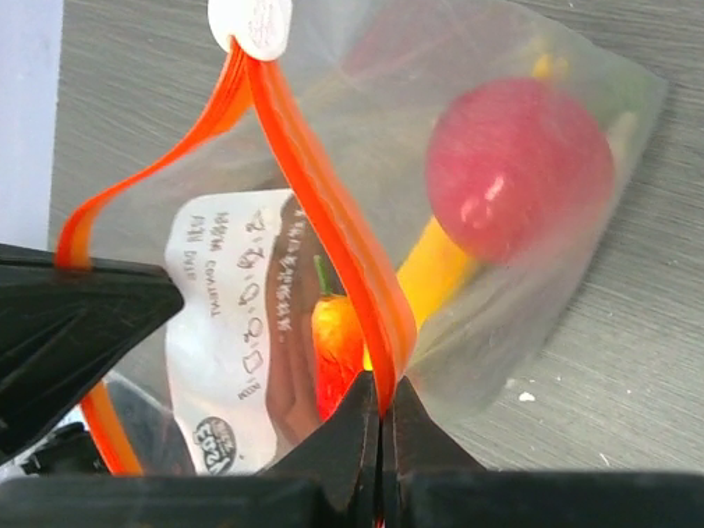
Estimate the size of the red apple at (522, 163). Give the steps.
Actual size: about 12.1 cm
Edge pixels: (428, 193), (605, 138)
Size in the image = sqrt((605 - 428)^2 + (193 - 138)^2) = 185 px
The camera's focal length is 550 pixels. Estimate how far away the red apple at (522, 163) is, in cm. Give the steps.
Distance = focal length * actual size / size in the image = 550 * 12.1 / 185 = 36.0 cm
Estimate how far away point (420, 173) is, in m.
0.397
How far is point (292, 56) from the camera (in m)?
0.440
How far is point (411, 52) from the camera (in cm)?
38.8
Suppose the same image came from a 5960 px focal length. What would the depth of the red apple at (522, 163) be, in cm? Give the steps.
Distance = focal length * actual size / size in the image = 5960 * 12.1 / 185 = 389.8 cm
